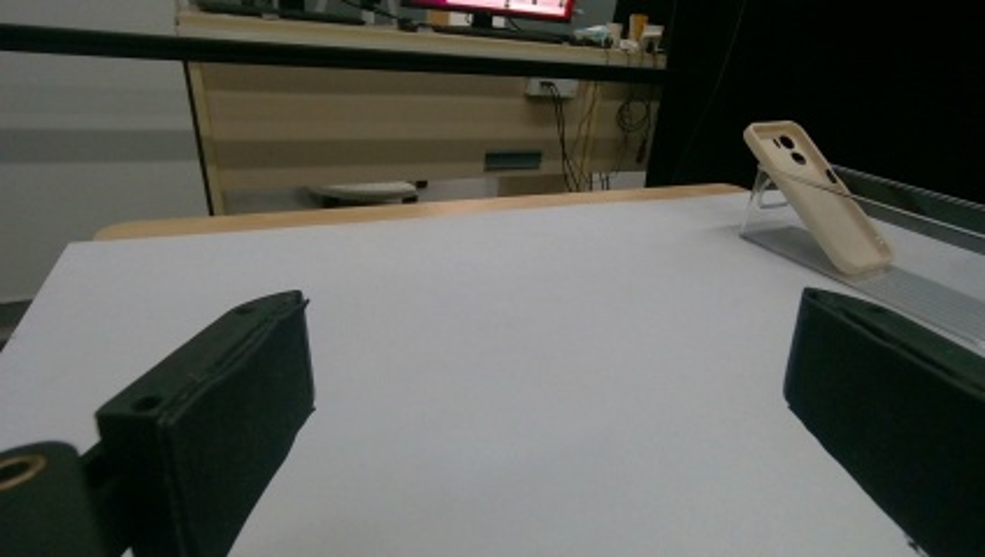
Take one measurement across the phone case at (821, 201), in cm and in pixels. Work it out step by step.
Actual size ≈ 17.5 cm
Opposite edges: (764, 123), (873, 271)
Apparent size = √((873 − 764)² + (271 − 123)²) = 184 px
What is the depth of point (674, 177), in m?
1.59
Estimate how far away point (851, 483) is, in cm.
22.4
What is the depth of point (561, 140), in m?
1.71
